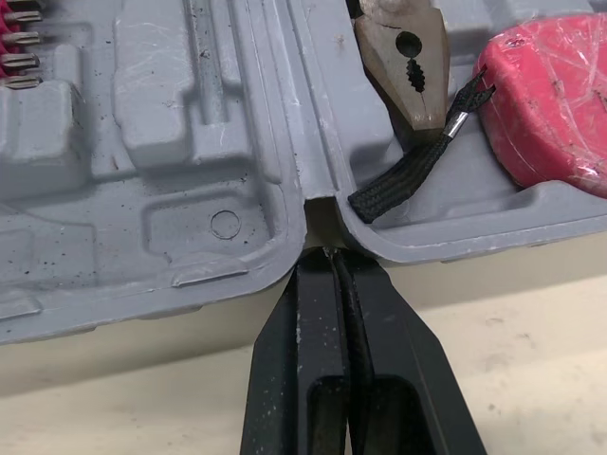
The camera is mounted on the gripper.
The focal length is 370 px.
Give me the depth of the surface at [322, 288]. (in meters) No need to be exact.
about 0.07m

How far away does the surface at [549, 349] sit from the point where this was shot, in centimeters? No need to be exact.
about 10cm

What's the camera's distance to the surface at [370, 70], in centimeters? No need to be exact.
about 10cm

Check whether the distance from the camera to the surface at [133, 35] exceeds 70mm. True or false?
true

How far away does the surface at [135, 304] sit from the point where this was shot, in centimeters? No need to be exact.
about 8cm

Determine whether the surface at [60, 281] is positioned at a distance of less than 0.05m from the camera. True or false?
false

